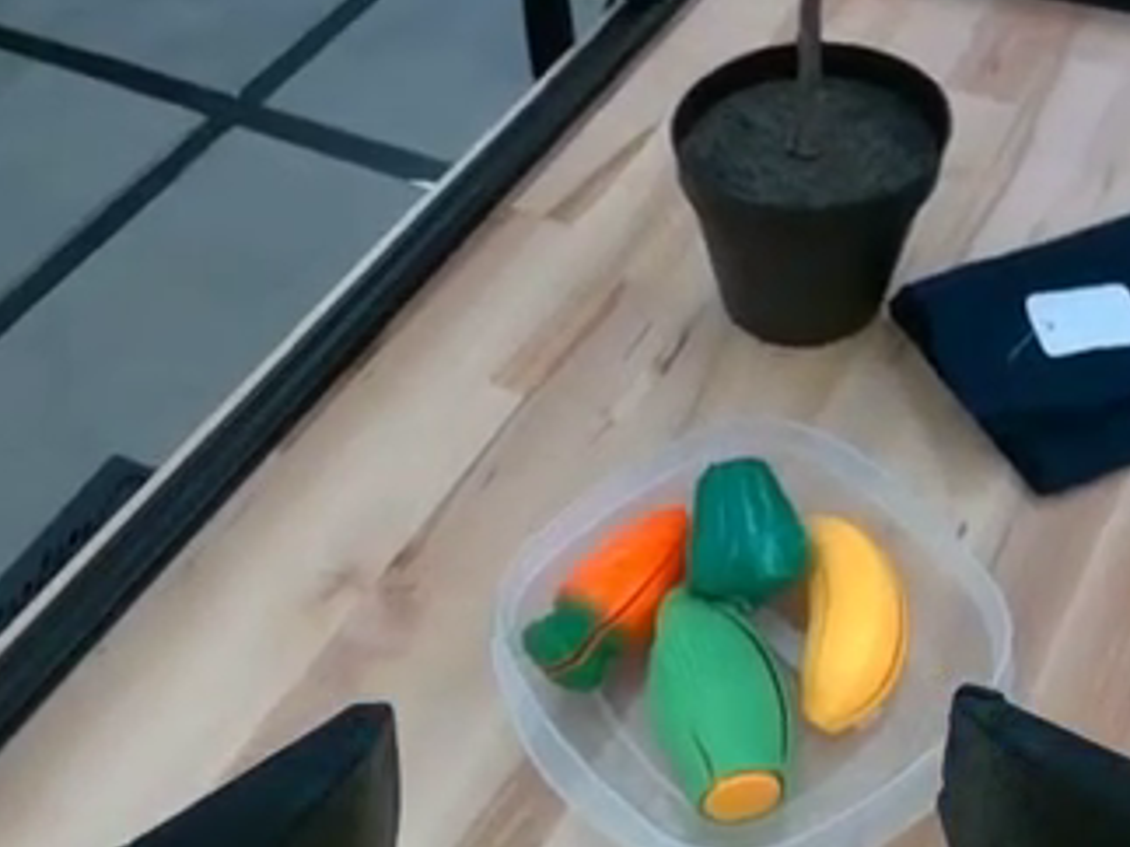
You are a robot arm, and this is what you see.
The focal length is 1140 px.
Is the breadth of the yellow banana smaller than 6.4 cm? Yes or no? yes
Checking: how far is the yellow banana from my camera right now (cm)? A rough figure will do. approx. 42 cm
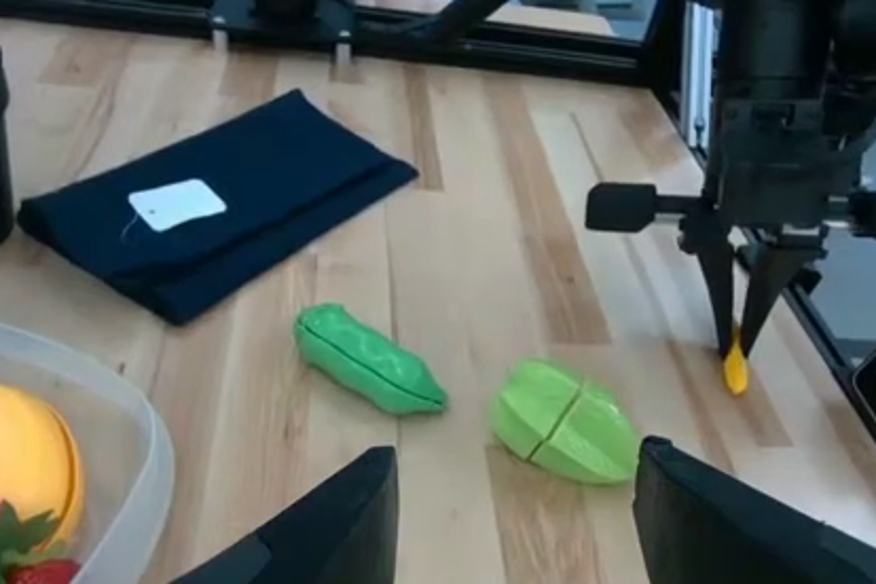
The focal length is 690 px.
Checking: how far is the banana at pixel (15, 439) from my camera right now (cm)? A rough figure will do. approx. 27 cm
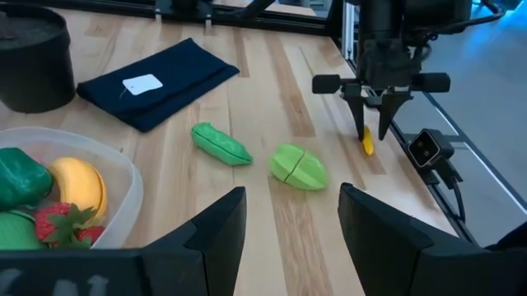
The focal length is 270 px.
Checking: how far is the banana at pixel (76, 175) from my camera right now (cm)? A rough figure will do. approx. 26 cm
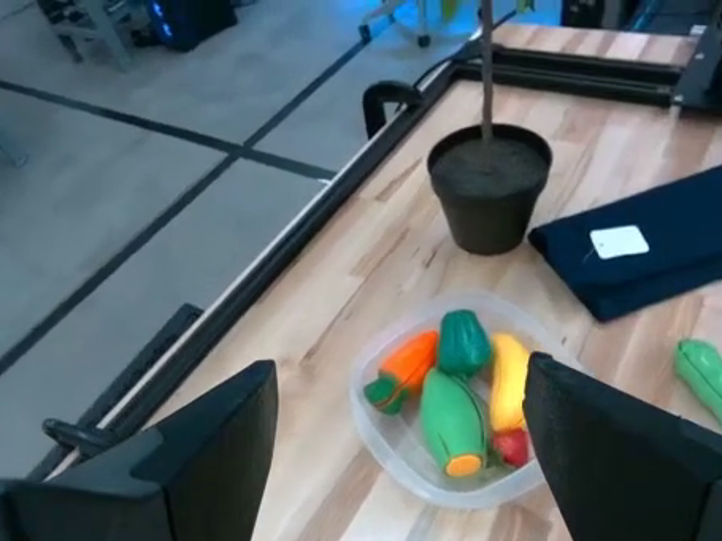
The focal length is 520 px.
Checking: how far is the carrot from my camera right now (cm)? A rough figure will do. approx. 44 cm
